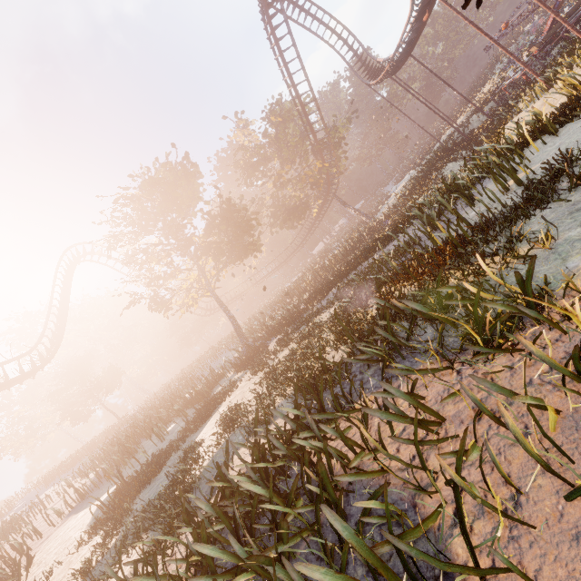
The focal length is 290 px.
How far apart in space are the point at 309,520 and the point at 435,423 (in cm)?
190

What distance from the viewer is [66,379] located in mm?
39125

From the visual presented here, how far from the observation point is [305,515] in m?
3.56

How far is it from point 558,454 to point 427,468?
3.12ft

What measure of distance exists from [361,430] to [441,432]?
81cm

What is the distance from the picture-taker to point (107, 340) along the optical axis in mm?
50312

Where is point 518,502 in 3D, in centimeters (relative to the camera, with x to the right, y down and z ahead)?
(157, 146, 200)

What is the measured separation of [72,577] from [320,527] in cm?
1002

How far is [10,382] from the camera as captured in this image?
2025cm

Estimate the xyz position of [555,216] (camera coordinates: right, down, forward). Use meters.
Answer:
(4.46, -1.25, 4.90)

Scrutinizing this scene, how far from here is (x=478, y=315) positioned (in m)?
4.01

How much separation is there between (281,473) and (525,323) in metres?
3.90

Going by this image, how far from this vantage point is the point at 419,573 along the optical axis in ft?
6.51

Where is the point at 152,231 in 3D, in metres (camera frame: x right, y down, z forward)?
(-9.43, -3.99, 19.80)

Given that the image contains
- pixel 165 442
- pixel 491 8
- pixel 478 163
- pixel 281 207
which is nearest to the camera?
pixel 478 163

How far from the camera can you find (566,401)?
233 centimetres

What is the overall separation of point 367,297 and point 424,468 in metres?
7.62

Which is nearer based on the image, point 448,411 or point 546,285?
point 448,411

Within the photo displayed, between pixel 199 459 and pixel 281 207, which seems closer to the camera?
pixel 199 459

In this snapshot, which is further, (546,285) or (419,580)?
(546,285)

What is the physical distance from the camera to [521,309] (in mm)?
2914

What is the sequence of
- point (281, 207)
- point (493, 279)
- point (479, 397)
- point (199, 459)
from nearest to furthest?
point (479, 397) → point (493, 279) → point (199, 459) → point (281, 207)

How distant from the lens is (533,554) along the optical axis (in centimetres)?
173
